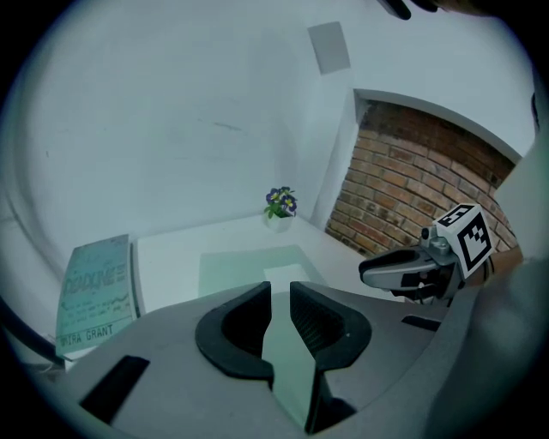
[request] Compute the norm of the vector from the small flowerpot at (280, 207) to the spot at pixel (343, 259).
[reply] ~11 in
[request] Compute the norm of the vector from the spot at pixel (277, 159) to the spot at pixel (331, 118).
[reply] ~11 in
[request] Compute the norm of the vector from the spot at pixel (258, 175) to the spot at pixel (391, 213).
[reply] ~25 in
